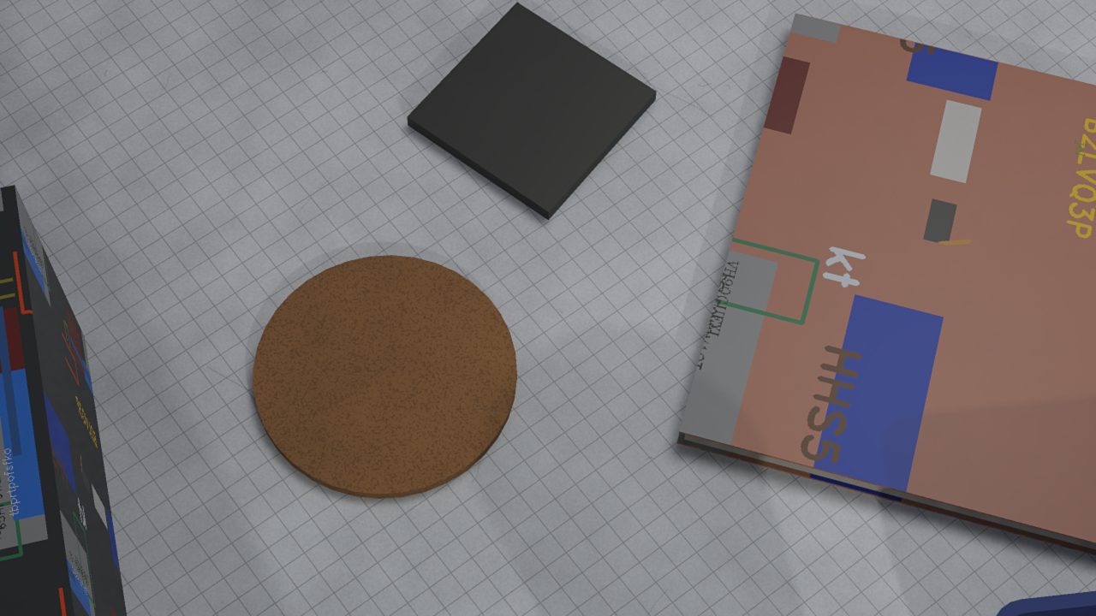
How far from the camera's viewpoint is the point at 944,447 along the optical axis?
0.600 meters

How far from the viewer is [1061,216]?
0.639 meters

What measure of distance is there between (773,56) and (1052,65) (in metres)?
0.100

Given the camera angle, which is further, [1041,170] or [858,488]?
[1041,170]

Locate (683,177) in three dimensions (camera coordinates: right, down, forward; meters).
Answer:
(0.047, -0.045, 0.656)

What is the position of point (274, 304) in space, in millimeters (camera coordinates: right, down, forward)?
(-91, -1, 631)

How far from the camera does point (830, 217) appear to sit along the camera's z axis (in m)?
0.638

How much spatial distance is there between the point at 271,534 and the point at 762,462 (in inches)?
6.19

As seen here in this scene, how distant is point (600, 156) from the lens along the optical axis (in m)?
0.654

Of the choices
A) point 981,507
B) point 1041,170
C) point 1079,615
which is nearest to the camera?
point 1079,615

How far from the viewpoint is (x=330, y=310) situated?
62.6 cm

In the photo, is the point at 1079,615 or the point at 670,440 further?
the point at 670,440

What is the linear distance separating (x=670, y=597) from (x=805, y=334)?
0.323ft

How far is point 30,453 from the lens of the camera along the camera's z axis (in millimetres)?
498

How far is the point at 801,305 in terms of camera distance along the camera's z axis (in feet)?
2.042

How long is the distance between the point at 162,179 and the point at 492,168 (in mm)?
114

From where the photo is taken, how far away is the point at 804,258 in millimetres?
631
